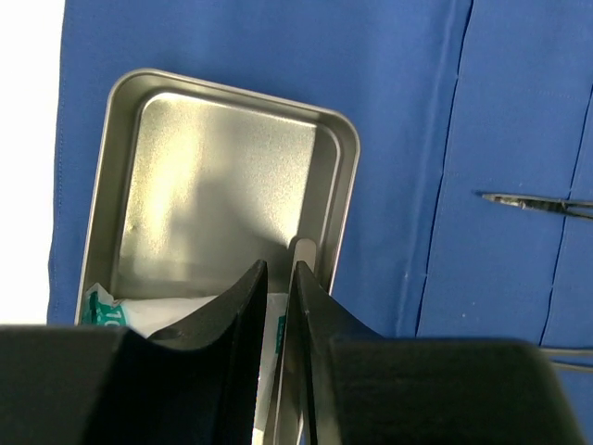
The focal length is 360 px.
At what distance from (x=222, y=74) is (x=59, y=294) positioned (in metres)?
0.12

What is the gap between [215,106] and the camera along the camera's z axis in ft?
0.49

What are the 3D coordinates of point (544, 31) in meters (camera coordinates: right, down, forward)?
(0.111, -0.086, 0.160)

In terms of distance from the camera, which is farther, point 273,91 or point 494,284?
point 494,284

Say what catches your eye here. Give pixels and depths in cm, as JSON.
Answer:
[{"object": "steel tray", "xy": [112, 185], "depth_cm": 14.5}, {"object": "white-green packet", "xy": [100, 311], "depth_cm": 13.9}, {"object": "slim steel instrument", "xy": [303, 248], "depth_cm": 15.5}]

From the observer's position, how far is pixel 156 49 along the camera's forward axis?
0.475 ft

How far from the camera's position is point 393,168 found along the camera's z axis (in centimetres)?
16.1

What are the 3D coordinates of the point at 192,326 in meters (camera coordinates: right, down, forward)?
(-0.023, 0.022, 0.079)

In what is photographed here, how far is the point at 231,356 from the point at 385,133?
0.12 m

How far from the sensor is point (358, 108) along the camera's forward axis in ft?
0.51

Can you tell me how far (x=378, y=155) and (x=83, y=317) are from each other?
5.37 inches

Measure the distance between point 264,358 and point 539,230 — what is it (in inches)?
5.57

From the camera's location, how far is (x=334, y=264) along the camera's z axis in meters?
0.15

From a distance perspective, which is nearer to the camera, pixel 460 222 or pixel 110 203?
pixel 110 203

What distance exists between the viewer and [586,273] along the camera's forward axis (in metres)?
0.18

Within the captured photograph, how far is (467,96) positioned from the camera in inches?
6.30

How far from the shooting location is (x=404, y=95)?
6.19 inches
